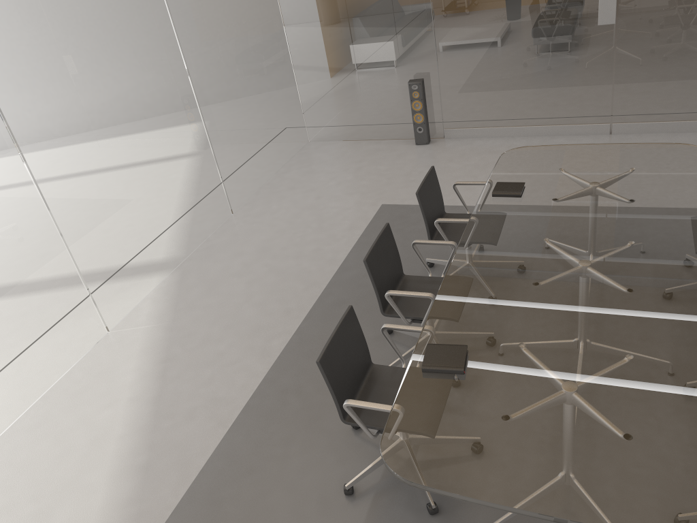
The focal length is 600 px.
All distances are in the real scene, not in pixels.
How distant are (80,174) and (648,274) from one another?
3.71 metres

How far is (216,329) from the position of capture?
4.43 m

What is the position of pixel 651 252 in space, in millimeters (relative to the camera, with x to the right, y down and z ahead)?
(1537, -47, 3066)

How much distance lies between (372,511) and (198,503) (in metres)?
0.92

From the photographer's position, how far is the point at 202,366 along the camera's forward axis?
410 cm

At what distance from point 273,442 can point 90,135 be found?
2.62 metres

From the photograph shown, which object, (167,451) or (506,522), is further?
(167,451)

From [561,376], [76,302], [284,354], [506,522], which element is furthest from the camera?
[76,302]

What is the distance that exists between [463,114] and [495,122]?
36 cm

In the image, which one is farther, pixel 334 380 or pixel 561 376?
pixel 334 380

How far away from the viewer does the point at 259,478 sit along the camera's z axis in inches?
126

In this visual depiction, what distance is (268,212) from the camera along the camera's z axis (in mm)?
5967

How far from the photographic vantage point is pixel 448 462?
7.22 ft

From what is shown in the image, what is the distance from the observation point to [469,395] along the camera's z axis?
2460 millimetres

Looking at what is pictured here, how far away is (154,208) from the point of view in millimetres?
5032

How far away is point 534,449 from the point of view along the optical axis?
218cm

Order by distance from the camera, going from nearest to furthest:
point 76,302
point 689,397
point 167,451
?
point 689,397 → point 167,451 → point 76,302

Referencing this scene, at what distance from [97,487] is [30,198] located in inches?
75.1

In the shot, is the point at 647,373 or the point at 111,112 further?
the point at 111,112

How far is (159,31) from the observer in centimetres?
498

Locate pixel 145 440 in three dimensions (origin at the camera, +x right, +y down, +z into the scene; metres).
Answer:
(-1.21, 1.07, 3.59)

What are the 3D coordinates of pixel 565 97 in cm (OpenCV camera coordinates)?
(218, -165, 605)

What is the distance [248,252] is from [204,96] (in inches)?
60.2
